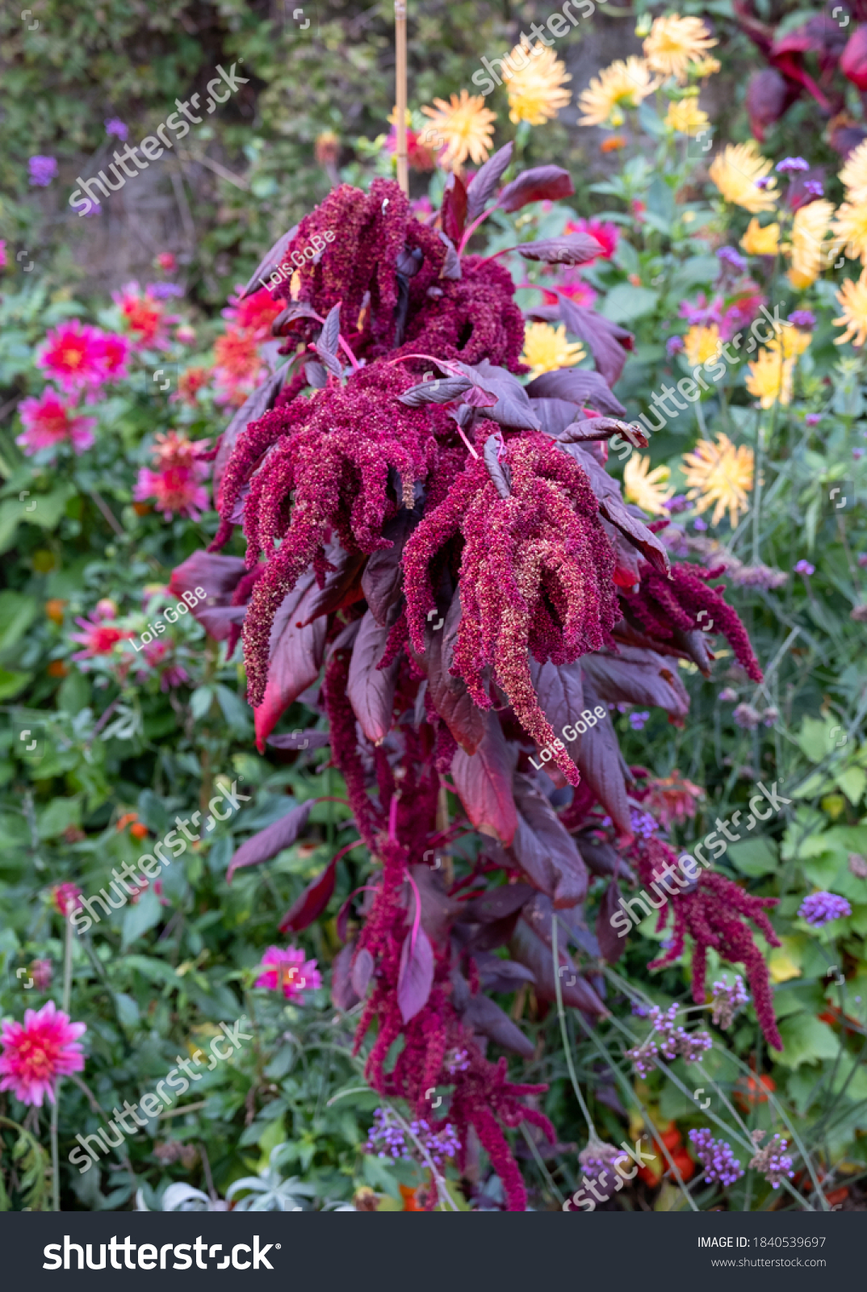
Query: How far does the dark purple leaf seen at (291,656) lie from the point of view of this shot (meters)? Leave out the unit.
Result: 1.48
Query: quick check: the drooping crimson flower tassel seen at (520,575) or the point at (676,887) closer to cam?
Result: drooping crimson flower tassel seen at (520,575)
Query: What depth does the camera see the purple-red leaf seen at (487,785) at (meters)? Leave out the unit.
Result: 1.46
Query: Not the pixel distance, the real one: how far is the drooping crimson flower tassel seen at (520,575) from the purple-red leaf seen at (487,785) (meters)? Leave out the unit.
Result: 0.29
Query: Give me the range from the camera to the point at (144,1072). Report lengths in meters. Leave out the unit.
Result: 2.00
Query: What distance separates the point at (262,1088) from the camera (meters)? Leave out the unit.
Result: 2.00
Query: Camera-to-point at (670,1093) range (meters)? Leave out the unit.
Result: 2.02
